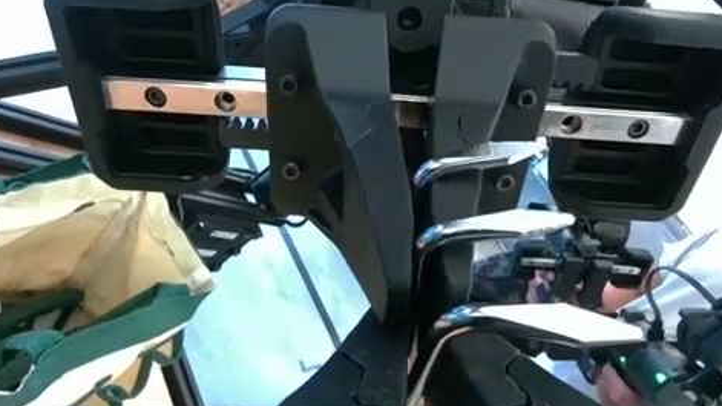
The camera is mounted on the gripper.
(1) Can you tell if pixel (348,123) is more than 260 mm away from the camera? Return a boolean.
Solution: False
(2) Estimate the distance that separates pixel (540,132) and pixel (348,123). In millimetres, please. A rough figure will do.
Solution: The distance is about 66 mm.
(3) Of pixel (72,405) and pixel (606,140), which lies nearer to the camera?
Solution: Pixel (606,140).
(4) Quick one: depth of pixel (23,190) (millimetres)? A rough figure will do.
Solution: About 264 mm.
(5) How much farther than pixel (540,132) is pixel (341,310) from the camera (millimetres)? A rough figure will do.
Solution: 2399 mm farther.
